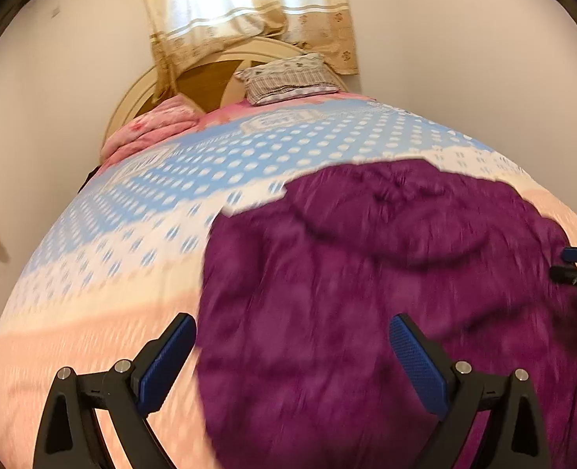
Find the depth of the surface at (171, 347). about 79mm
Find the depth of the surface at (315, 371). about 157mm
Find the depth of the surface at (342, 100). about 1041mm
Find the depth of the surface at (138, 255). about 338mm
